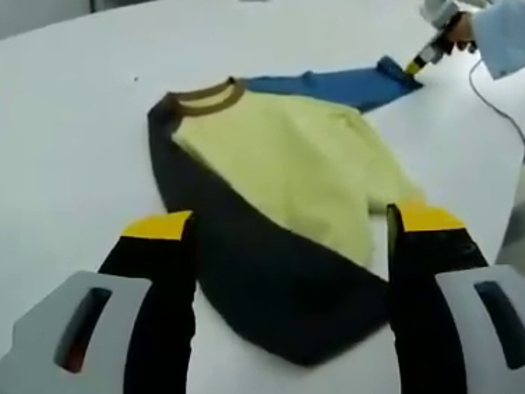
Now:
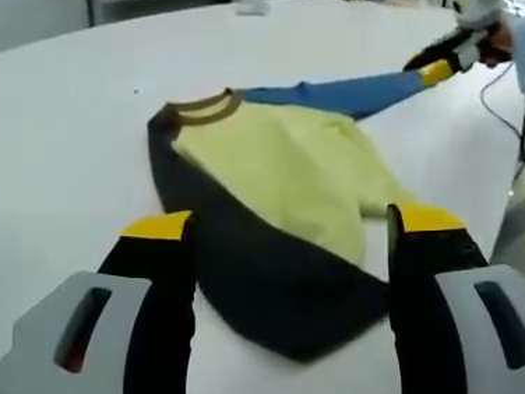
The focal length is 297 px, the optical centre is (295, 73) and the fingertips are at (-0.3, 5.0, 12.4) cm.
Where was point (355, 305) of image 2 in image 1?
[357, 305]
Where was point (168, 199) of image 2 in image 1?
[168, 193]
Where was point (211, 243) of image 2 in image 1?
[213, 241]
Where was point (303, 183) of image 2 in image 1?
[309, 178]
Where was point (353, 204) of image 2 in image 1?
[361, 201]
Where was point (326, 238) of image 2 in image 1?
[333, 237]
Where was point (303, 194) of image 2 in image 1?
[309, 190]
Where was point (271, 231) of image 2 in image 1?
[277, 230]
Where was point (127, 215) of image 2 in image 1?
[128, 212]
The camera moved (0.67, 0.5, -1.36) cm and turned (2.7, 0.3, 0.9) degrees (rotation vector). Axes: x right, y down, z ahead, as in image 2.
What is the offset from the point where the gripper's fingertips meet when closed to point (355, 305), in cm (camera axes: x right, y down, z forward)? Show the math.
In image 1: (357, 305)
Lens distortion: too large to triangulate
Depth ≈ 17.8 cm
Right of the camera ≈ 4.7 cm
Down from the camera ≈ 18.3 cm
Offset = (right, down, depth) - fingertips = (4.7, 18.3, 17.8) - (-0.3, 5.0, 12.4) = (5.0, 13.3, 5.4) cm
If I closed now, would that point be between the fingertips? no
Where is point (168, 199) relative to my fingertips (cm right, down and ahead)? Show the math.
In image 1: (168, 193)
Lens distortion: too large to triangulate
Depth ≈ 27.5 cm
Right of the camera ≈ -13.6 cm
Down from the camera ≈ 13.4 cm
Offset = (right, down, depth) - fingertips = (-13.6, 13.4, 27.5) - (-0.3, 5.0, 12.4) = (-13.3, 8.4, 15.1) cm
If I closed now, would that point be between the fingertips? no
